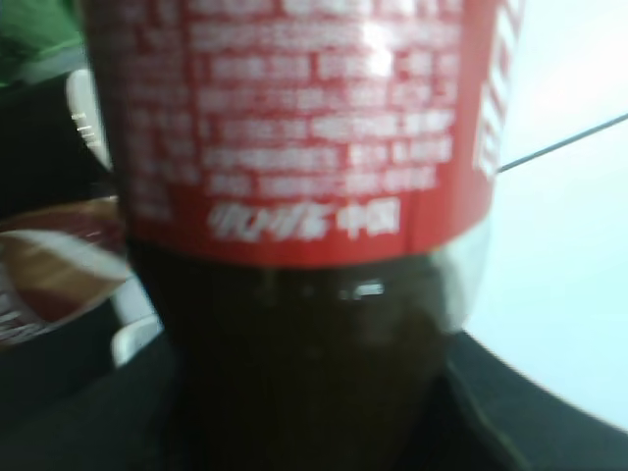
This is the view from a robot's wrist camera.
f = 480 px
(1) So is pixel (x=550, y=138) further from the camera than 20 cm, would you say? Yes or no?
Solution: Yes
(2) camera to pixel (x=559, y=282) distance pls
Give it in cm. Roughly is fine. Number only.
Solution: 42
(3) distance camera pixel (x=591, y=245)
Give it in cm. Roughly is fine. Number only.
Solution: 42
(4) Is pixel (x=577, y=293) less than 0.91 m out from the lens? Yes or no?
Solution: Yes
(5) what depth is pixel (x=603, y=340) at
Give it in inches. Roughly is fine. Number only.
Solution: 17
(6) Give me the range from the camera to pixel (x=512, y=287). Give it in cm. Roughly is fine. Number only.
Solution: 42
